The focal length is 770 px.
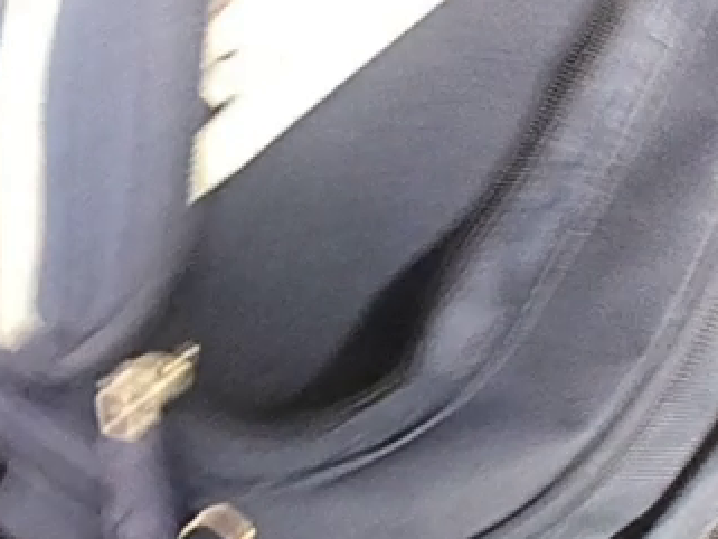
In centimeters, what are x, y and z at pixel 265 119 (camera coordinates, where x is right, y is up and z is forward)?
(-2.3, 3.8, 19.0)

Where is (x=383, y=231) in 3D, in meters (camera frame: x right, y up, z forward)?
(0.006, 0.009, 0.174)

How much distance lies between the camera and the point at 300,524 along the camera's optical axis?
134 mm

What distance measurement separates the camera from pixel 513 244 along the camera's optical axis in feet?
0.525

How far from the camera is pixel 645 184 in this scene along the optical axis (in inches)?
6.24

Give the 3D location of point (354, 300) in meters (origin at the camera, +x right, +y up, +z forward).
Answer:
(-0.001, -0.007, 0.171)

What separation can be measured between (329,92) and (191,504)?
0.105m

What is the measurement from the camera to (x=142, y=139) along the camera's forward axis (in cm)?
10.0

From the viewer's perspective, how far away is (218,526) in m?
0.135

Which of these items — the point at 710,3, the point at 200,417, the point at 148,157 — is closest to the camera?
the point at 148,157

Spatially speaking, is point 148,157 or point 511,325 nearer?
point 148,157

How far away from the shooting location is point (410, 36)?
0.188 m

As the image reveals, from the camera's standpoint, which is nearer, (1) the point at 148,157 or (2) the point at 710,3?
(1) the point at 148,157

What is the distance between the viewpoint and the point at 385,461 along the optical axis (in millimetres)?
138

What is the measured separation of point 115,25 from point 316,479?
0.085m

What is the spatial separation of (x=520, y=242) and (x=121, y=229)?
0.088 m

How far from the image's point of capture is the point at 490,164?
173mm

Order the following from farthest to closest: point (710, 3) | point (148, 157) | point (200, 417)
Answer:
point (710, 3), point (200, 417), point (148, 157)

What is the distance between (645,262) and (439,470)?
0.060 m

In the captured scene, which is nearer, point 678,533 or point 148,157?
point 148,157

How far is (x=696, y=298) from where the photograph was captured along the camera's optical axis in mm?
148

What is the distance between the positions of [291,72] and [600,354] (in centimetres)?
10.3
